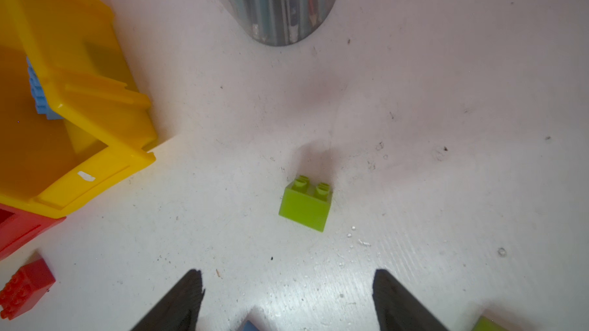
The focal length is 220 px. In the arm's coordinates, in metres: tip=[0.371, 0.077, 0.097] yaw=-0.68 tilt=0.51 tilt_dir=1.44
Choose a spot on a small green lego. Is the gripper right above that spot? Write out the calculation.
Small green lego: pixel (306, 204)
Where the gripper would land: (311, 219)
Error right in the image ≈ 0.001 m
Error up in the image ≈ 0.020 m
Image right, in the arm's axes = (cos(yaw), sin(yaw)) = (cos(-0.68), sin(-0.68)) = (0.778, -0.629)
Image up, in the arm's axes = (-sin(yaw), cos(yaw)) = (0.629, 0.778)
Move = error right · image right + error up · image up = 0.001 · (0.778, -0.629) + 0.020 · (0.629, 0.778) = (0.013, 0.015) m
Target = tip + move = (0.371, 0.077) + (0.013, 0.015) = (0.384, 0.092) m
Length of the move = √(0.013² + 0.015²) = 0.01985 m
Lined up (within 0.02 m)? 0.01985 < 0.02, so yes
